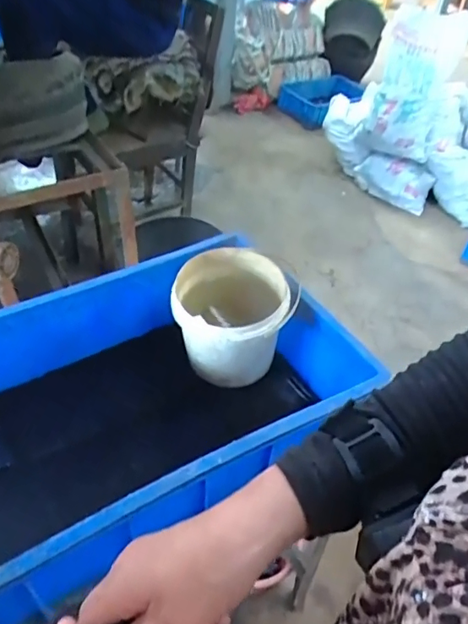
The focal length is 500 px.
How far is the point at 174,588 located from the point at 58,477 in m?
0.409

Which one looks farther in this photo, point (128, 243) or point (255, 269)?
point (128, 243)

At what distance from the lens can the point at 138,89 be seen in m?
1.569

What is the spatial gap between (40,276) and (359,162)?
158.7cm

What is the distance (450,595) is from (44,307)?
594 millimetres

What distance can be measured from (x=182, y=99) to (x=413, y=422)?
61.53 inches

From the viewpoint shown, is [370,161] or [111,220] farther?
[370,161]

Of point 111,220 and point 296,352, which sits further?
point 111,220

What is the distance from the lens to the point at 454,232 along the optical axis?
2.385m

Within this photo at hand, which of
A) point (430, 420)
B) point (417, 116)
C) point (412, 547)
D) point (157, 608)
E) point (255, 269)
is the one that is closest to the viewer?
point (412, 547)

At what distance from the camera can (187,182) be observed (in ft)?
6.066

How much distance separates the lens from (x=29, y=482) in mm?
615

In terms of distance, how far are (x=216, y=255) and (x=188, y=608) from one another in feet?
1.681

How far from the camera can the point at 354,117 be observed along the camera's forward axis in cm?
271.2

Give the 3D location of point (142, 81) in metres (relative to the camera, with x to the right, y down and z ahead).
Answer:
(-0.282, -0.708, 1.530)

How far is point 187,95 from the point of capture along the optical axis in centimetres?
162.4

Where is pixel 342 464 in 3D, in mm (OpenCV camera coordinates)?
(63, 89, 290)

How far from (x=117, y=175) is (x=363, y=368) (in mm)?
795

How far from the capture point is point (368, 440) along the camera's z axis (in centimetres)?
29.6

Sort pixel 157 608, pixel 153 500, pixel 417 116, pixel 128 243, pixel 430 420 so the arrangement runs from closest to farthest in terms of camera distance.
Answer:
1. pixel 157 608
2. pixel 430 420
3. pixel 153 500
4. pixel 128 243
5. pixel 417 116

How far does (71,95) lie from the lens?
47.63 inches

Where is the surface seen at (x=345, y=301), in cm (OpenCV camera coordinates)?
(41.1, -3.9, 184.0)

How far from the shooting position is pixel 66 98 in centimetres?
119.8
